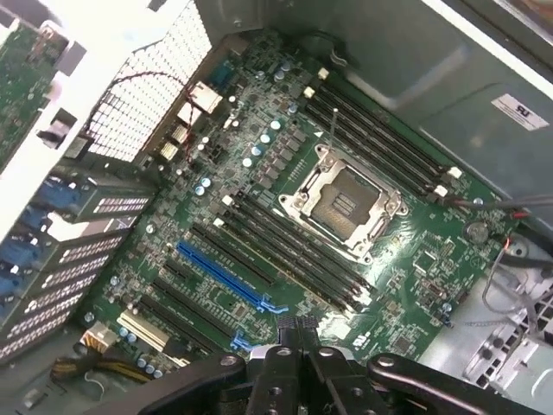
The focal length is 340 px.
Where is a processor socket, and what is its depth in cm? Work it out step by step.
Location: (342, 203)
Opposite edges: (307, 177), (383, 232)
Apparent size = √((383 - 307)² + (232 - 177)²) = 94 px
Actual size ≈ 8.5 cm
Distance from the camera = focal length · actual size / apparent size = 340 · 8.5 / 94 = 30.7 cm
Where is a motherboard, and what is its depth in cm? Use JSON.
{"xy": [300, 205], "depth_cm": 30.6}
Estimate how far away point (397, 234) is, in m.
0.314
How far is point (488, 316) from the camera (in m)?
0.328
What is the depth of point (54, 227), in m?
0.204
